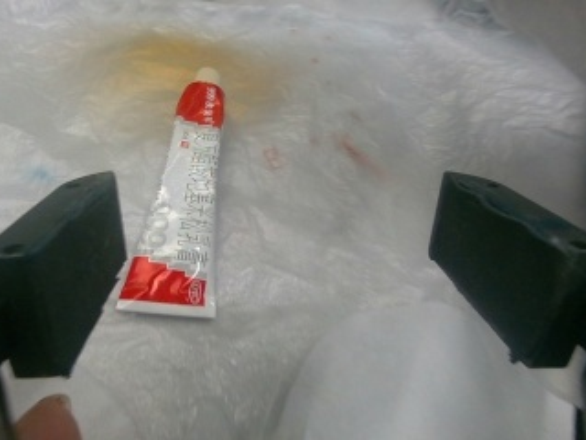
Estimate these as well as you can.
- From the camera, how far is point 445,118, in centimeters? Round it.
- 25 centimeters.
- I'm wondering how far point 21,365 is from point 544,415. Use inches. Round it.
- 6 inches.
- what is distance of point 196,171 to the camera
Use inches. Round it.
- 7 inches.
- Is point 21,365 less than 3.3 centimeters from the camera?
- No.
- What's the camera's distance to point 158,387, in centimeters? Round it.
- 12 centimeters.
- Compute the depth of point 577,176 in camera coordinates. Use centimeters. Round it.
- 24 centimeters.
